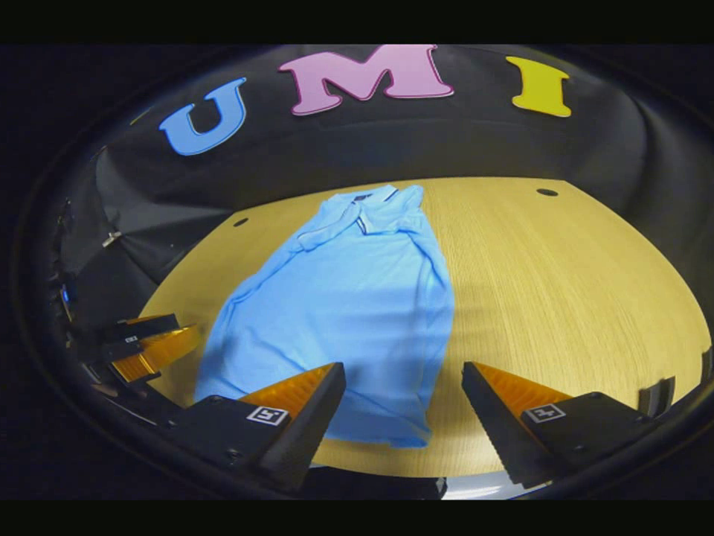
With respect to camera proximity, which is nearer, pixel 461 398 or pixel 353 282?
pixel 461 398

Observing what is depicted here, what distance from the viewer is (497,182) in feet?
1.592

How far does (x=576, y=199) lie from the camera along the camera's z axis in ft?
1.106

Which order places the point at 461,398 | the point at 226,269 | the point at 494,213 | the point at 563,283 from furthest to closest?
the point at 226,269, the point at 494,213, the point at 563,283, the point at 461,398

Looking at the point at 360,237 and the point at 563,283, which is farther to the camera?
the point at 360,237

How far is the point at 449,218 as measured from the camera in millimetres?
388

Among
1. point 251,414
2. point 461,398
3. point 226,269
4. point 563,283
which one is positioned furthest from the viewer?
point 226,269

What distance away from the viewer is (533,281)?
222 millimetres

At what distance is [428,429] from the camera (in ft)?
0.449

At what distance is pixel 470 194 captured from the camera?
0.452 metres

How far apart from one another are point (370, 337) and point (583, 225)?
19.20 inches

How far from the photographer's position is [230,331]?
0.305 meters

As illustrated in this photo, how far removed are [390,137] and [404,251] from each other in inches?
15.66

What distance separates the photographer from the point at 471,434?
11.8 cm

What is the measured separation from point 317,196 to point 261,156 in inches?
10.71

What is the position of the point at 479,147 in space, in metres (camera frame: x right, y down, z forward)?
(0.304, -0.387, 0.453)

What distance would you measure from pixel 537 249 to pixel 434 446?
1.092 feet

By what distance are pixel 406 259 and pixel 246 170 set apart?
0.677 m

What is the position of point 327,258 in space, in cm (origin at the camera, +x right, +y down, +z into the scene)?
(-5.1, -1.8, 38.6)

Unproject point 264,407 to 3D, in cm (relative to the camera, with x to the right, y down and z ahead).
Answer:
(-4.7, 6.8, 7.4)

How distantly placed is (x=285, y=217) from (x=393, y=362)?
1.797 feet

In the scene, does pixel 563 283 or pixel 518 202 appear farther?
pixel 518 202

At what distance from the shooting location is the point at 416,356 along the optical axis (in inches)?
7.94
